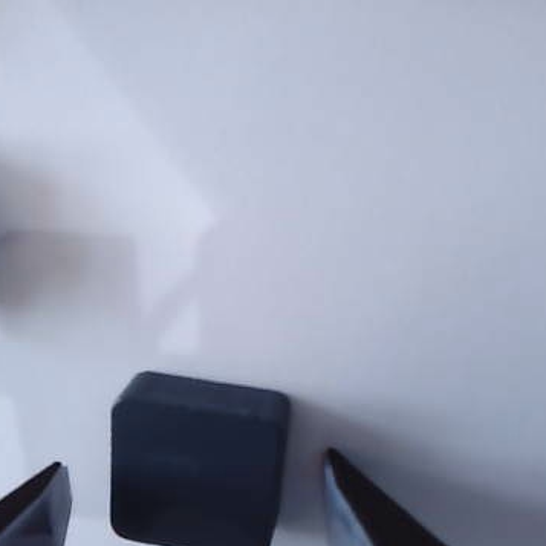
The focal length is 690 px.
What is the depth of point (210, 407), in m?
0.122
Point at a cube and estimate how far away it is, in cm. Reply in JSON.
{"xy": [198, 445], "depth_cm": 12.4}
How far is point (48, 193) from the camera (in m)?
0.125
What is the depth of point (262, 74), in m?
0.109
